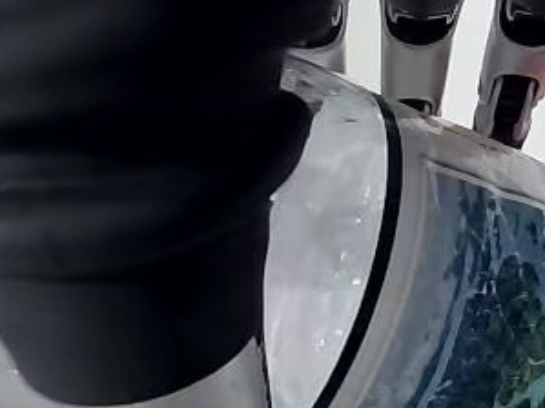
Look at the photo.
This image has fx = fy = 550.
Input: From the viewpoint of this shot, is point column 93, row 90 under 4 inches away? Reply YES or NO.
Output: YES
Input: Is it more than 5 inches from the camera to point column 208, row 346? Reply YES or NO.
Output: NO
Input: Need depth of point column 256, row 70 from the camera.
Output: about 2 inches
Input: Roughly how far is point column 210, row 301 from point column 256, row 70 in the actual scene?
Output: about 1 inch
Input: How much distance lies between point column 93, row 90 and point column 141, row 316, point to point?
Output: about 1 inch
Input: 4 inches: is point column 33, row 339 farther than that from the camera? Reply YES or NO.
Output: NO
